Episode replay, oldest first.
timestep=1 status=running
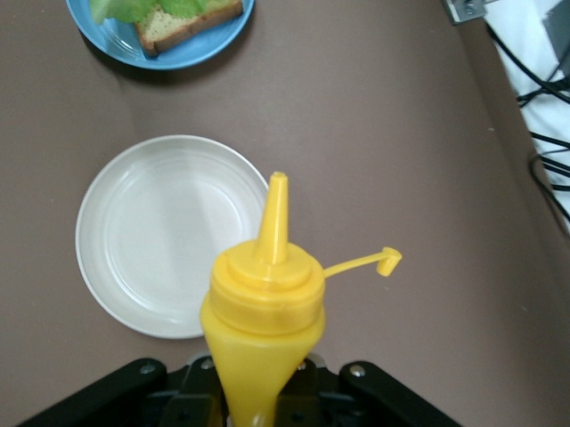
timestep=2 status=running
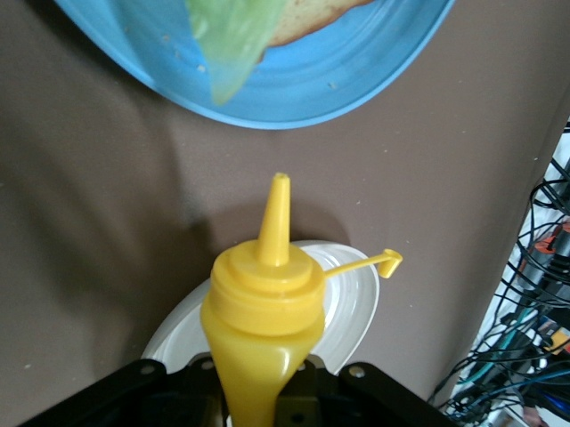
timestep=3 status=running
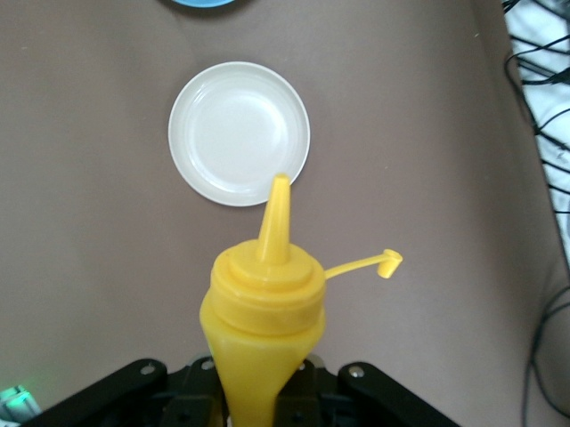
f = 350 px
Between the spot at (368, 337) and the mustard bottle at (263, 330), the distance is 52.7 centimeters.
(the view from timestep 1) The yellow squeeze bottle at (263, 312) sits 9.8 centimeters from the camera.
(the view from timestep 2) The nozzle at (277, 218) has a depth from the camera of 10.5 centimeters.
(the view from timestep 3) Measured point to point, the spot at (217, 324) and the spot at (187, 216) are 45.1 centimeters apart.
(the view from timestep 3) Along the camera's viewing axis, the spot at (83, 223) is 53.4 centimeters out.
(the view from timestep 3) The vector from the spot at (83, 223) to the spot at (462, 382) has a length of 68.5 centimeters.
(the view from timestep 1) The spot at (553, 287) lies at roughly 38.2 centimeters from the camera.
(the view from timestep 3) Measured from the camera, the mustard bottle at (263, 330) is 9.9 centimeters away.
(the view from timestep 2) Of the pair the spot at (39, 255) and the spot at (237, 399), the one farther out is the spot at (39, 255).
